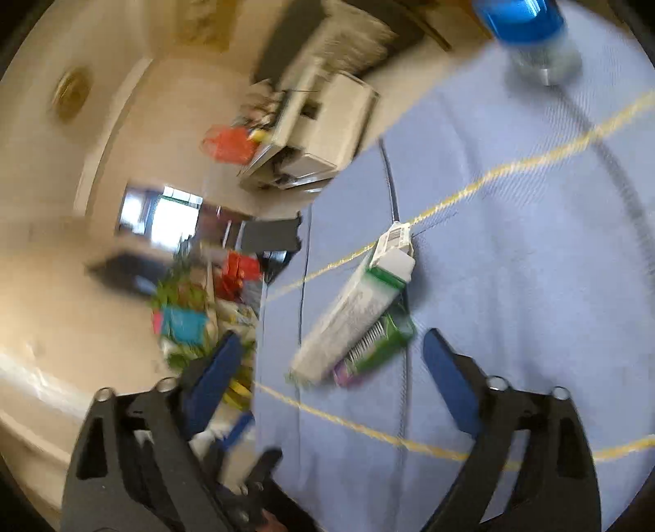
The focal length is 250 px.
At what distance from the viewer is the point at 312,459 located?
0.203 m

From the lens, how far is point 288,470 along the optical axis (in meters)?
0.234

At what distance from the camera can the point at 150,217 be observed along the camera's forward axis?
261.3 centimetres

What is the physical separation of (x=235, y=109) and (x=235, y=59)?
29.47 inches

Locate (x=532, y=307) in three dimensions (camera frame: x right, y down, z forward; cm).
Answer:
(9.9, 2.2, 9.3)

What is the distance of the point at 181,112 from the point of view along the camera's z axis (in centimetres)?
240.8

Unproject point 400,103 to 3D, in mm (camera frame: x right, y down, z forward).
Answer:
(337, -769, 992)

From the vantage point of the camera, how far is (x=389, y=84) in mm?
1107

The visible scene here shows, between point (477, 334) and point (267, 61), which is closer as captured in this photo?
point (477, 334)

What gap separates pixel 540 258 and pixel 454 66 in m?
1.101

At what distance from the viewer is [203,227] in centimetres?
313.8

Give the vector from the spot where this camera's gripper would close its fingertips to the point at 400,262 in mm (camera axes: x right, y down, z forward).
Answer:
(39, -38, 9)

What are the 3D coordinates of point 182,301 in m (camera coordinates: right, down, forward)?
(-0.618, 0.156, 0.914)

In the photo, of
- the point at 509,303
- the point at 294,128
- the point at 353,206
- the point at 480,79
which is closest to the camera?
the point at 509,303

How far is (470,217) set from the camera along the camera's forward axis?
0.137m

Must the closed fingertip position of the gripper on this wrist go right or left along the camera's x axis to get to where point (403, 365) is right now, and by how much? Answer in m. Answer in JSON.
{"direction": "right", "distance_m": 0.048}

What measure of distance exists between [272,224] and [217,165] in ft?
9.909

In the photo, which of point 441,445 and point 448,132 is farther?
point 448,132

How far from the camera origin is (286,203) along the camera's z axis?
6.841 feet

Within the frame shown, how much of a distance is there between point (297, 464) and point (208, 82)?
3847mm

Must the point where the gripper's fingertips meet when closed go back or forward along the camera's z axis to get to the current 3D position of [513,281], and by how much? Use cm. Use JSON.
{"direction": "back", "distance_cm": 2.4}

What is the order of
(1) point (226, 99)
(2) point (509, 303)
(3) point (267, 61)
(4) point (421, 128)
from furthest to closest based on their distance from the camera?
(1) point (226, 99) > (3) point (267, 61) > (4) point (421, 128) > (2) point (509, 303)

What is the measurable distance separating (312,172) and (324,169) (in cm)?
12.7

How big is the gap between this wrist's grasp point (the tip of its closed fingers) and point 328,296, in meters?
0.132

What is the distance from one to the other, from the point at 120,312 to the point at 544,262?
149.8 cm

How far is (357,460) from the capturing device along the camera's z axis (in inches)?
6.13

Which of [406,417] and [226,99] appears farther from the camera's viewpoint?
[226,99]
